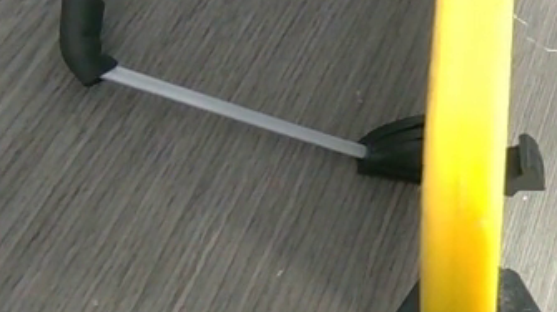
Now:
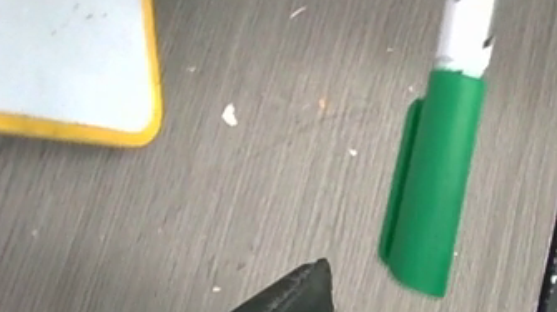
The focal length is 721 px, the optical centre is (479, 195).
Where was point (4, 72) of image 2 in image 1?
out of view
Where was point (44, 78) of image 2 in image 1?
out of view
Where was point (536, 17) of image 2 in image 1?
out of view
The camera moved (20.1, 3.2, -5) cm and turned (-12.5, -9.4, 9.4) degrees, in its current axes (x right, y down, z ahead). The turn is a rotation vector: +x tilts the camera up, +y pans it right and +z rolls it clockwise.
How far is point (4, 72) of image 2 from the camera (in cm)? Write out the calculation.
In image 1: out of view, so can't triangulate
Estimated depth ≈ 23.1 cm
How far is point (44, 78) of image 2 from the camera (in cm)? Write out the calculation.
In image 1: out of view, so can't triangulate
Estimated depth ≈ 24.8 cm
